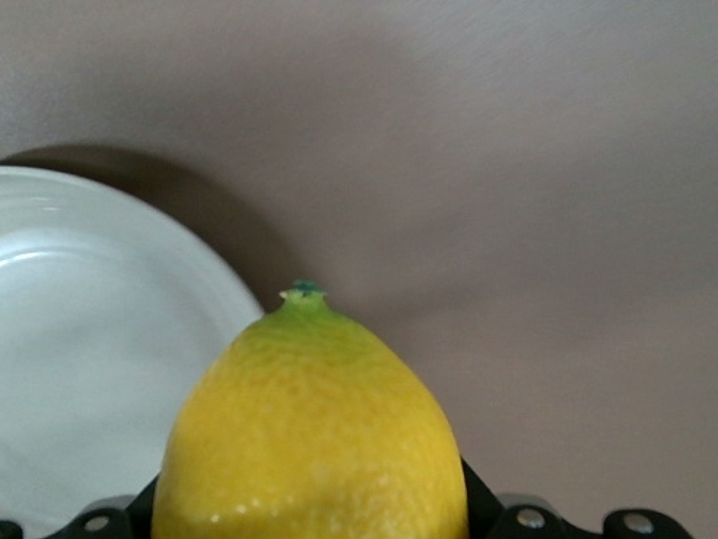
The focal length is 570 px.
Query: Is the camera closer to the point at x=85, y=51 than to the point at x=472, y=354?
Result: Yes.
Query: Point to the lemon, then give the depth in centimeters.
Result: x=310, y=456, 9.6 centimeters
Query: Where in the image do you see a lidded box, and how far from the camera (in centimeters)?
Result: Not visible.
